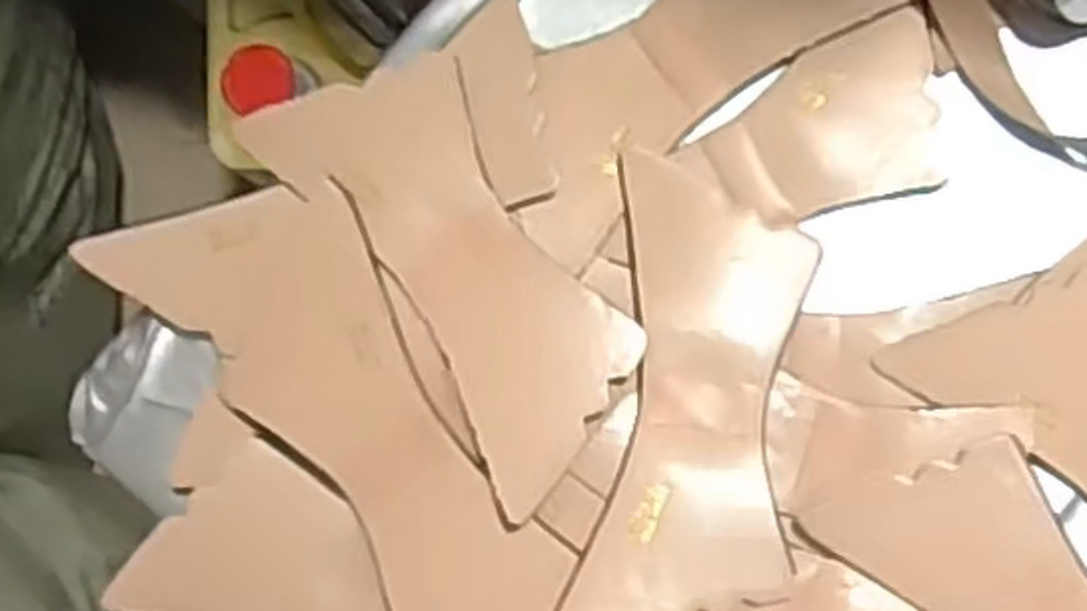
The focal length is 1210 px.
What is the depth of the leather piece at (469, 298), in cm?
54.3
